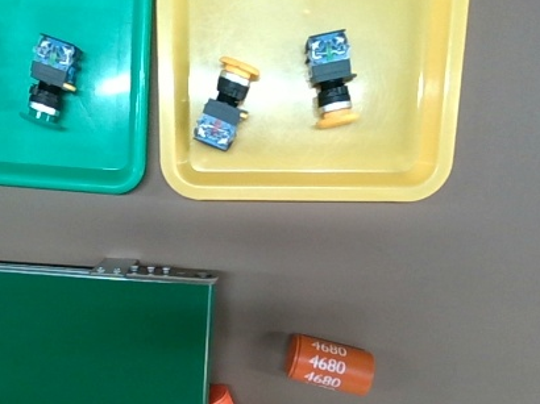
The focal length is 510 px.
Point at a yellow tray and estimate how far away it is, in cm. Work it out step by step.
Position in the image: (250, 1)
Endpoints: (160, 72), (460, 72)
Span in the image = 460 - 160 = 300 px
Real span ≈ 26.3 cm
Depth = focal length * real span / span in the image = 510 * 26.3 / 300 = 44.7 cm
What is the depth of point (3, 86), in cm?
49.4
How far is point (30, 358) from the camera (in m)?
0.48
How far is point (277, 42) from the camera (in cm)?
46.8
